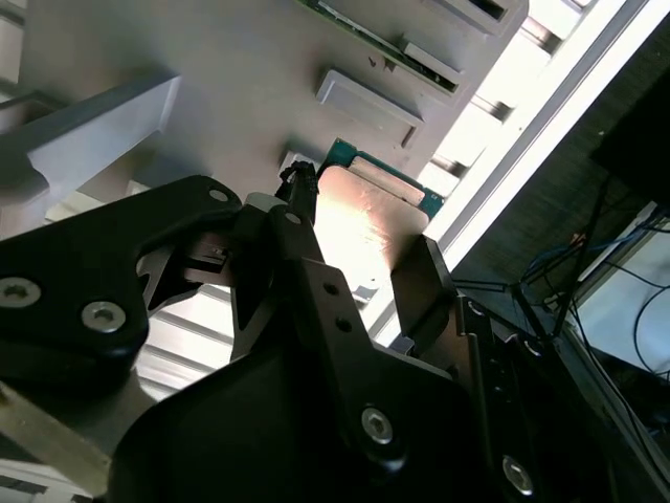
What is the depth value of the point at (58,66)? Answer: Approximately 8.5in.
How far is the point at (161,275) to the point at (104,300)? Answer: approx 1.4in
For this image, determine the depth of the point at (377,80). Answer: Roughly 8.5in from the viewpoint.
How far off is the point at (61,322) from the point at (239,378)? Answer: Around 1.1in.
